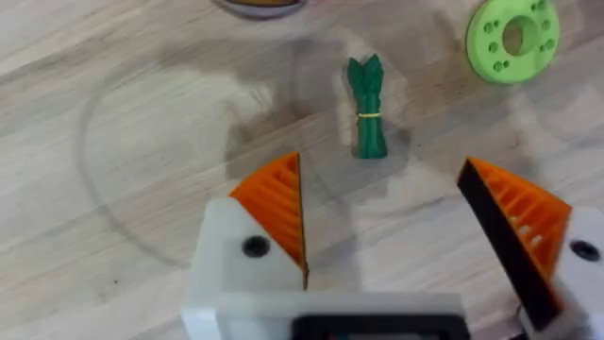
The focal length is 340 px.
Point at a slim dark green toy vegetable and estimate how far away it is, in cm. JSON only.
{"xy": [365, 75], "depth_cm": 33.4}
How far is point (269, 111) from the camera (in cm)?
34.1
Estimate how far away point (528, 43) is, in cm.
35.2
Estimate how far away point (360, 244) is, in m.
0.367
